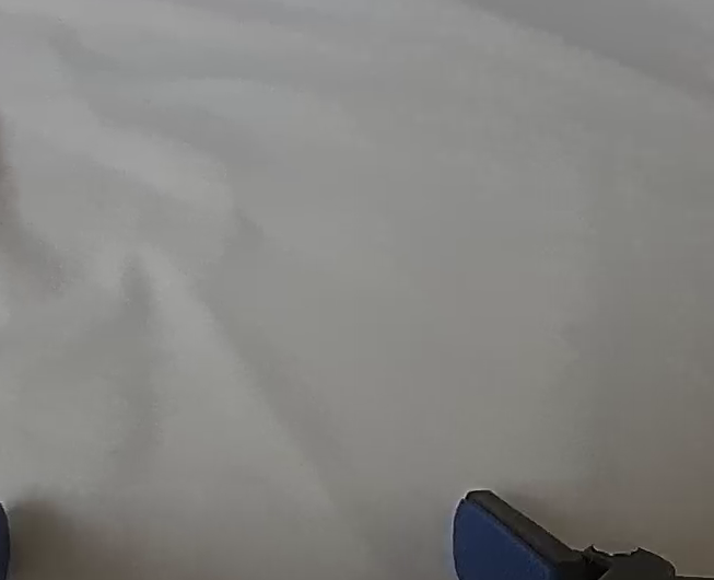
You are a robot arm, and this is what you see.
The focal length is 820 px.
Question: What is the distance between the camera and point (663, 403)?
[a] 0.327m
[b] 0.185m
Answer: b

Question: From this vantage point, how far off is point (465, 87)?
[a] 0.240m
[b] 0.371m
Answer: a

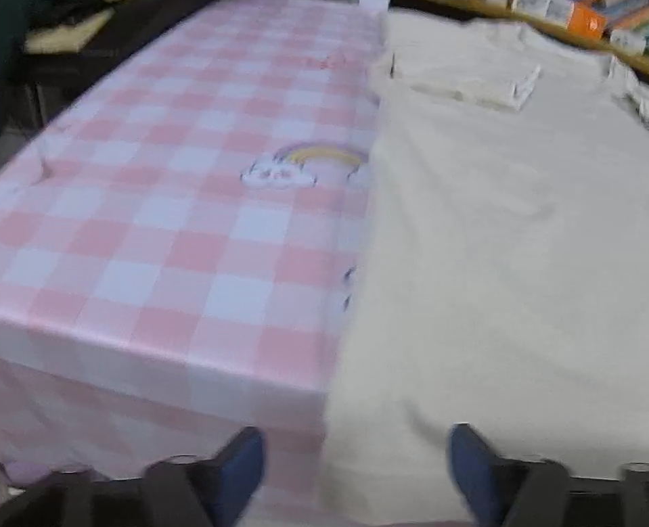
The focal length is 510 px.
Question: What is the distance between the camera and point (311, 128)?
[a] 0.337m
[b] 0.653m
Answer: a

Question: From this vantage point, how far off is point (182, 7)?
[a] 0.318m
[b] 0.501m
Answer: b

